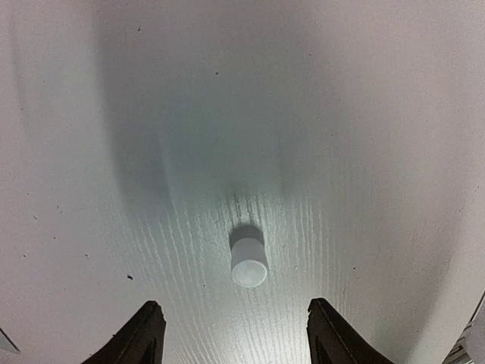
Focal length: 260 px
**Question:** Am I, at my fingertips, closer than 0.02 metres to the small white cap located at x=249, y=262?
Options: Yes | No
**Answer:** No

